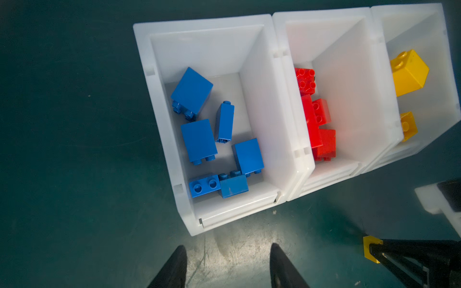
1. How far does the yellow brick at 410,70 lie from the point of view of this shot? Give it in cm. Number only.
20.8
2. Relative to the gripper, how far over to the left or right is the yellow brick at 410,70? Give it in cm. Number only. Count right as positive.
23.9
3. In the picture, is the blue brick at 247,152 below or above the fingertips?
above
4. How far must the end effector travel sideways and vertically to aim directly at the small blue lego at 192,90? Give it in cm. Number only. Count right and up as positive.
(-3.6, 6.7)
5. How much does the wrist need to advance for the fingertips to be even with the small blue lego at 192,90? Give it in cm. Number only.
12.7
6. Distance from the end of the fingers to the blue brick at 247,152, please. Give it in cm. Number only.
12.6
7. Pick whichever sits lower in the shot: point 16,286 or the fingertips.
point 16,286
